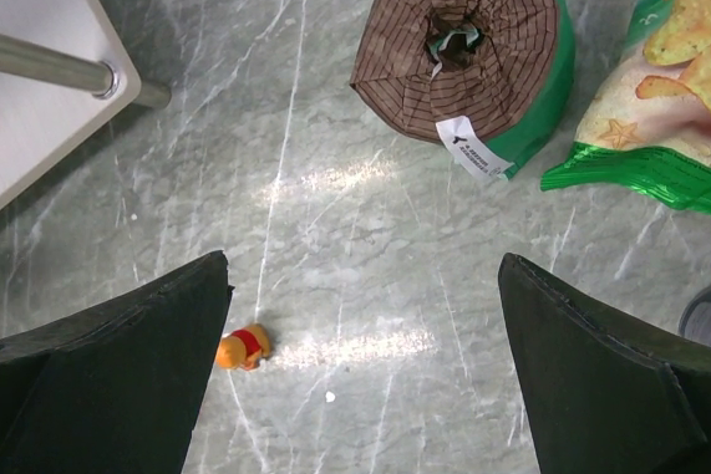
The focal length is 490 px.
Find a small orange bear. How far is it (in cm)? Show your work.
Pixel: (244, 345)
Endpoints: (234, 331), (250, 369)
Apparent span = √((250 - 234)² + (369 - 331)²) = 41 px
Actual span ≈ 3.5 cm
Depth = focal length × actual span / apparent span = 490 × 3.5 / 41 = 41.8 cm
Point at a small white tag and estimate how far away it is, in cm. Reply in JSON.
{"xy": [455, 132], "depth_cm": 26.3}
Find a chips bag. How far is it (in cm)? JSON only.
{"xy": [674, 130], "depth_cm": 26.3}
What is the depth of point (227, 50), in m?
0.424
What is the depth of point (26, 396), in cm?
6.5
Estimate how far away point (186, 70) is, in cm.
43.6
